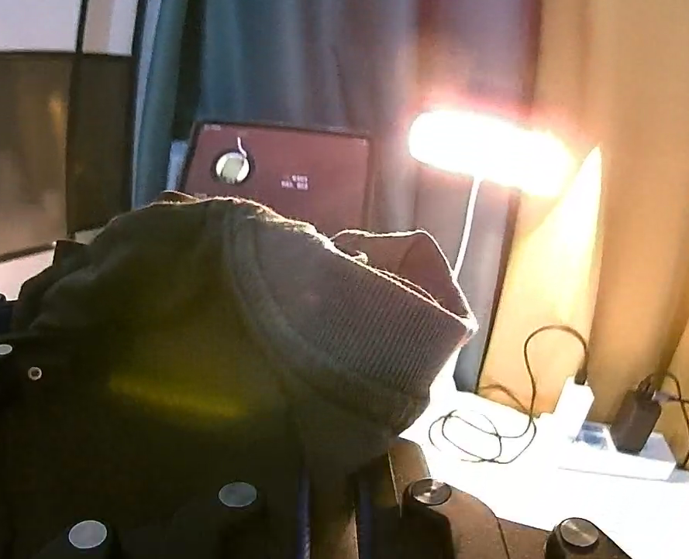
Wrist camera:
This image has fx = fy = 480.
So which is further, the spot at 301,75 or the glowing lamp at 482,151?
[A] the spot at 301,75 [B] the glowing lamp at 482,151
[A]
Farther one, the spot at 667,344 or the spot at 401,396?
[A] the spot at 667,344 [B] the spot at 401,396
[A]
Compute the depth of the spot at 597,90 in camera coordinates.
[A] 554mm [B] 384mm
[B]
